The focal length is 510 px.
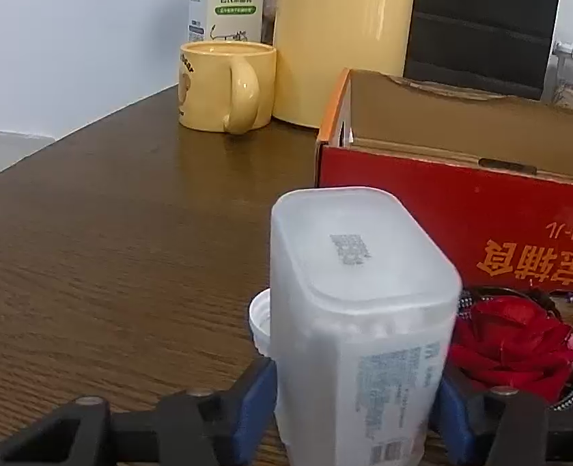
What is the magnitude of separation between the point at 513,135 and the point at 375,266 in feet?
1.239

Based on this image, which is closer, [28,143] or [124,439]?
[124,439]

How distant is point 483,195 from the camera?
228mm

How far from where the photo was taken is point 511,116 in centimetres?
42.2

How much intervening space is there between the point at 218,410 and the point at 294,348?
0.026 m

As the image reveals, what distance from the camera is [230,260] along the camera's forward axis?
278mm

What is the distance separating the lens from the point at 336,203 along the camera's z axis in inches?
5.48

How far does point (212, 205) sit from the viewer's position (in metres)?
0.337

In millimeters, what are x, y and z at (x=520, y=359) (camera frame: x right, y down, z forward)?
(84, 46, 168)

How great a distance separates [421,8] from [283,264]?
0.533m

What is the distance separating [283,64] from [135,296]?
322 mm

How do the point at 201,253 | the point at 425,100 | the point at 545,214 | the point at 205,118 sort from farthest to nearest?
the point at 205,118
the point at 425,100
the point at 201,253
the point at 545,214

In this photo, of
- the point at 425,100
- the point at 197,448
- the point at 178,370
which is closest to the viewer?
the point at 197,448

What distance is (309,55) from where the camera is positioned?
0.468 metres

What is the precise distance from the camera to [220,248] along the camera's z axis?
290mm

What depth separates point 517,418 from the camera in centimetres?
8.5

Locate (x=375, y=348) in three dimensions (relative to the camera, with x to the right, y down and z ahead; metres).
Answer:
(0.019, 0.025, 0.108)

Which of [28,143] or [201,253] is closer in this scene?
[201,253]

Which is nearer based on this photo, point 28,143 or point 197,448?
point 197,448

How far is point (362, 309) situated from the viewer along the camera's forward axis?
107 millimetres

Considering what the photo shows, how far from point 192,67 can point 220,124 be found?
0.198 ft

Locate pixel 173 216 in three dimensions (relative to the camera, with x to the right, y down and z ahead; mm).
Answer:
(-73, -10, 321)

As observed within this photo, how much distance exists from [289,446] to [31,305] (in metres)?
0.160
